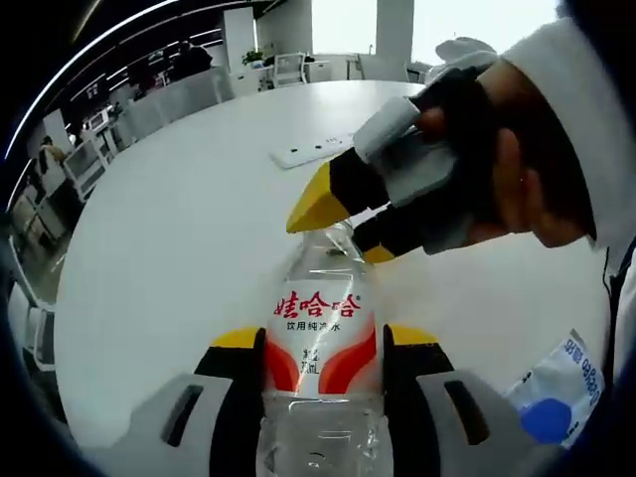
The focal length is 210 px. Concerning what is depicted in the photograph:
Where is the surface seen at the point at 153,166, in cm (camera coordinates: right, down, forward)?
(-32.6, -13.3, 28.5)

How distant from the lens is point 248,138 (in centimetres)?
30.8

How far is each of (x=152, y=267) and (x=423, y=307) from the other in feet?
0.767

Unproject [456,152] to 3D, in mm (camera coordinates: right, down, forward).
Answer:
(48, -30, 61)

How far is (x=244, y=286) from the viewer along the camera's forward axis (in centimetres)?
14.1

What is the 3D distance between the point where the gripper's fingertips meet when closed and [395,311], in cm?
5.0

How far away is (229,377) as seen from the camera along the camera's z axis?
0.190 ft

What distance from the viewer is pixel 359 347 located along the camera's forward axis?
0.232 feet

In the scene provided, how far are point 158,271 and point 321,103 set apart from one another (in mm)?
479

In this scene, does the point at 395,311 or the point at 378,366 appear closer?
the point at 378,366

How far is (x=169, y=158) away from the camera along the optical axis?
295 mm

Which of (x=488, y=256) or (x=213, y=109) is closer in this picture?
(x=488, y=256)

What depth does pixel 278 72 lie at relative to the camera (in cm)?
219.7

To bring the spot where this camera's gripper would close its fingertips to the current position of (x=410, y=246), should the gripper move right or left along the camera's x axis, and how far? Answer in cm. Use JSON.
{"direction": "right", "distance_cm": 5.2}

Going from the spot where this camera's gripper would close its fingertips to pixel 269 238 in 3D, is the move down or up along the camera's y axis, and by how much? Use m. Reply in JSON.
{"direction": "up", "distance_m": 0.048}

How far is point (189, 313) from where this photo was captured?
0.124 meters

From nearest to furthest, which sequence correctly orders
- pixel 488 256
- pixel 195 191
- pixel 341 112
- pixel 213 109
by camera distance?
pixel 488 256 < pixel 195 191 < pixel 341 112 < pixel 213 109

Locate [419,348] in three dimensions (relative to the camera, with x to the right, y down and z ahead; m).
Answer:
(0.042, 0.049, 0.075)

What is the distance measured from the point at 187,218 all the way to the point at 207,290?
3.82 inches

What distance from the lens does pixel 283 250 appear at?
0.162 m

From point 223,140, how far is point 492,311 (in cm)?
43.3

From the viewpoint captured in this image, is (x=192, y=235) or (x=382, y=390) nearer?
(x=382, y=390)

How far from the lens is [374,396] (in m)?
0.060

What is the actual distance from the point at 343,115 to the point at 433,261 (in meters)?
0.342

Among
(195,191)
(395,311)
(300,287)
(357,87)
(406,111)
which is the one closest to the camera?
(406,111)

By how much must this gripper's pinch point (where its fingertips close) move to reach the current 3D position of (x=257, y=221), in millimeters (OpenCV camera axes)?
(-57, -64, 59)

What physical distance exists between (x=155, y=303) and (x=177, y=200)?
0.449ft
